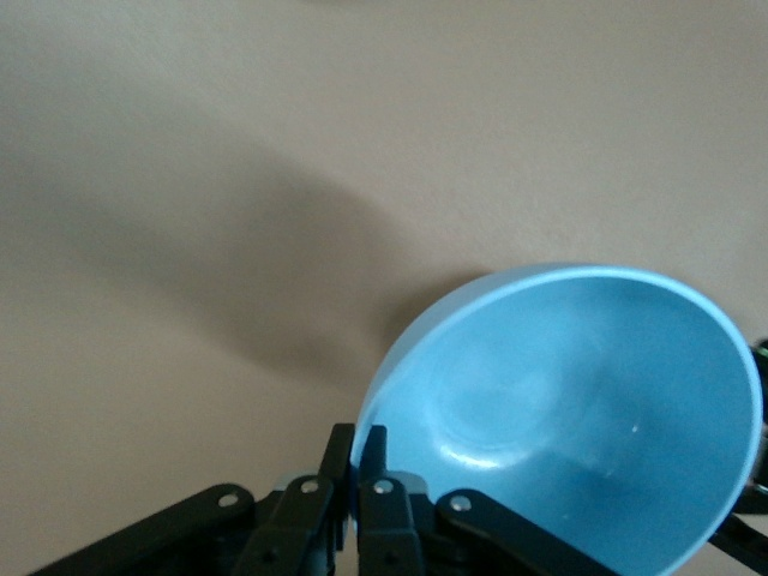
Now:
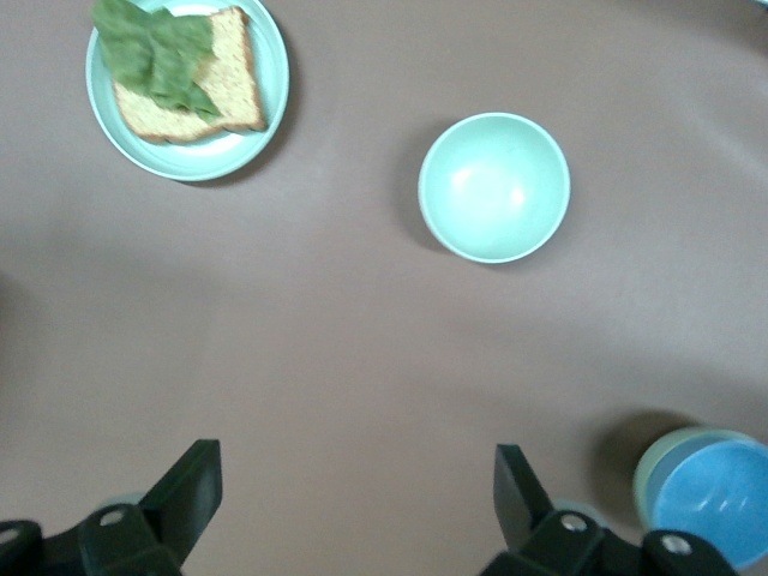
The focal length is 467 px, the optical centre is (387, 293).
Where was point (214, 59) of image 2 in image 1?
out of view
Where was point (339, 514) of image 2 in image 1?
out of view
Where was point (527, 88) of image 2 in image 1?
out of view
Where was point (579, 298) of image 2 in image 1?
[407, 74]
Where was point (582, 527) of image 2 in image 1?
on the gripper
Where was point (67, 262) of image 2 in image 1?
out of view
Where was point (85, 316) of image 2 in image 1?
out of view
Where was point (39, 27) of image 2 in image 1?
out of view
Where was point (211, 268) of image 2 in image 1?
out of view
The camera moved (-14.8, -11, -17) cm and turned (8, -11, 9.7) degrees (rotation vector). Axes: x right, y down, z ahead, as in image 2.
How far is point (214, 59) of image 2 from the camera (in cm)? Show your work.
Same point in image 1: out of view, so can't triangulate
Estimated depth ≈ 44.9 cm
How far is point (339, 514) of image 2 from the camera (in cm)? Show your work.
Same point in image 1: out of view, so can't triangulate
Estimated depth ≈ 51.3 cm
